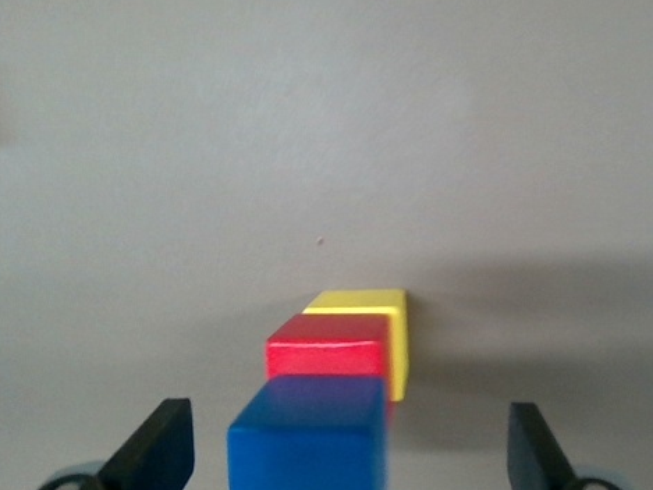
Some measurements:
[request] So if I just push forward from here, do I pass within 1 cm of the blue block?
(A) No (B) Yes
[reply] A
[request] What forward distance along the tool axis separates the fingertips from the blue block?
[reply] 0.7 cm
